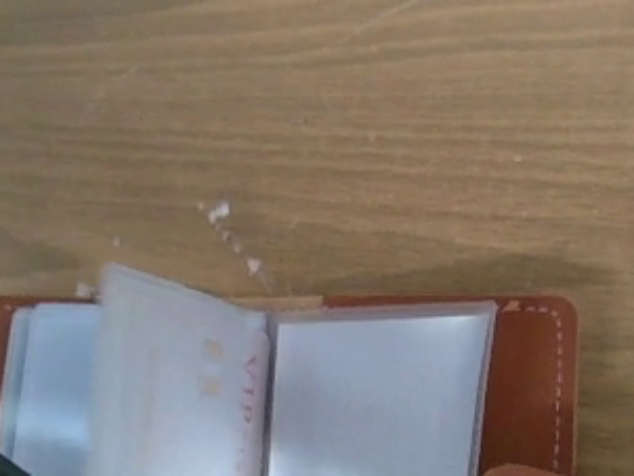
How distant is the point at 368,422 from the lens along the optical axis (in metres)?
0.172

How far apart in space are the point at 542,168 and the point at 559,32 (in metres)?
0.034

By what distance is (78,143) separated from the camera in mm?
240

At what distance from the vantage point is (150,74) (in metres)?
0.238

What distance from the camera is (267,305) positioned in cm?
20.7

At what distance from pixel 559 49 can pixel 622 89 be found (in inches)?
0.71

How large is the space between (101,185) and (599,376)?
142 mm

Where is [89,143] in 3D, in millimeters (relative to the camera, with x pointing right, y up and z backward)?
(-64, 26, -239)

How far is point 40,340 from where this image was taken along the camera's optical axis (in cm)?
21.1

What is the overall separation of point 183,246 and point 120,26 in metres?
0.071

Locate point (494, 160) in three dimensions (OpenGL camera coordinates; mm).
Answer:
(42, 18, -196)

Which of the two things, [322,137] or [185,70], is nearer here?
[322,137]

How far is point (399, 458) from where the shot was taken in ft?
0.541

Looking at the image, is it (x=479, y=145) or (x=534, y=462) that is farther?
(x=479, y=145)

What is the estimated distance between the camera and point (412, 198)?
0.657 feet

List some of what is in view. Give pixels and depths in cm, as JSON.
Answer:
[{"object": "matt wood-grain table", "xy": [624, 38], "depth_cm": 19.2}, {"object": "leather-like card holder", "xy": [536, 376], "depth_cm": 16.7}]

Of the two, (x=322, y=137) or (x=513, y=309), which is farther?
(x=322, y=137)

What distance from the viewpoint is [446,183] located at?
0.651 ft
